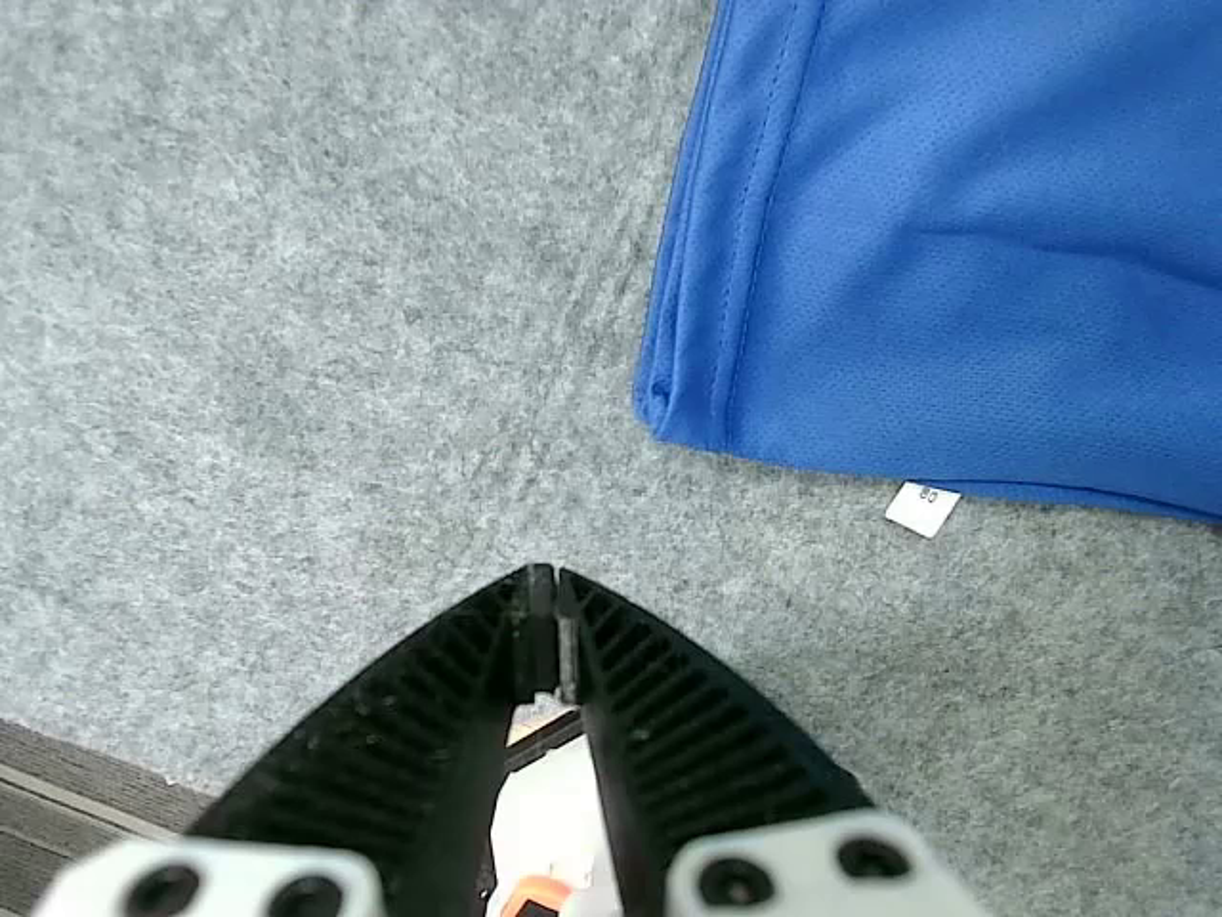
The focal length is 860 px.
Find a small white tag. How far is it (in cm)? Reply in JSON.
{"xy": [923, 509], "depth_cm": 21.6}
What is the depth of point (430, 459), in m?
0.22
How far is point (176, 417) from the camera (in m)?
0.22
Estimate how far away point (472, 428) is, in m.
0.22
